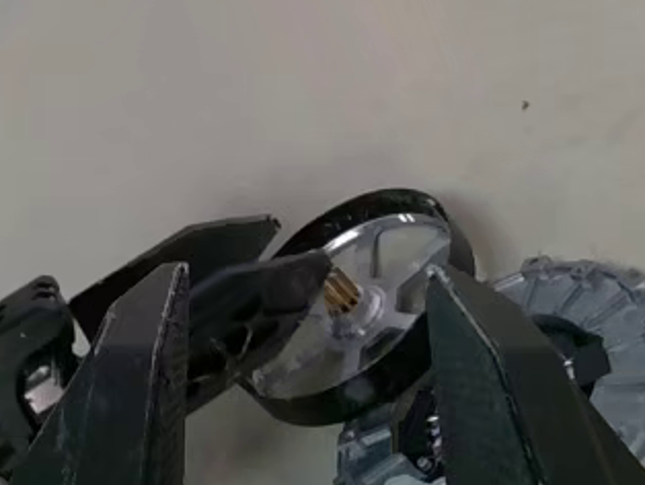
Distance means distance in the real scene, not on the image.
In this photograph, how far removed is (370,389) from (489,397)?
14.9 cm

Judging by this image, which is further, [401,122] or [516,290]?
[401,122]

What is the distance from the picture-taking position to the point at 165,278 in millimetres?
96

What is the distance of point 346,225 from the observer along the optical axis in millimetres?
274

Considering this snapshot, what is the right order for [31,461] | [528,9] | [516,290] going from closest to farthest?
[31,461]
[516,290]
[528,9]

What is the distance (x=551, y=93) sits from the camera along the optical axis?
0.878ft

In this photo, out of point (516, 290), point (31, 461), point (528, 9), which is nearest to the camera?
point (31, 461)

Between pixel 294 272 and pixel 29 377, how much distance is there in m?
0.076

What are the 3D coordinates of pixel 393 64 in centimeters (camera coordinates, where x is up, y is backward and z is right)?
(7.1, -32.5, 2.8)

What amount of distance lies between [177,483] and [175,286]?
25mm

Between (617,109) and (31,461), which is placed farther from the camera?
(617,109)

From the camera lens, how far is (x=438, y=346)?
0.100m

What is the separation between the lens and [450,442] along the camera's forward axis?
0.093 m

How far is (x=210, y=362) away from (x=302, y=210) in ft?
0.345

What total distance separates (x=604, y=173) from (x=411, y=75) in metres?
0.100

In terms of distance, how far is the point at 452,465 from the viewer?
92 millimetres

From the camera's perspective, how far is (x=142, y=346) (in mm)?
79

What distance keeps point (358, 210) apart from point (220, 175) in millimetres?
99

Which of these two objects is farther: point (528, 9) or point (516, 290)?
point (528, 9)

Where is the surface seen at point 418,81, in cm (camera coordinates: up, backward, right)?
(6.2, -31.1, 3.5)

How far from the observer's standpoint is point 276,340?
0.739 feet

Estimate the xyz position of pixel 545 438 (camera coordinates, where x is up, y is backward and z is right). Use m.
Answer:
(-0.017, -0.074, 0.019)

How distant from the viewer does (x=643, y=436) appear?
18.4cm
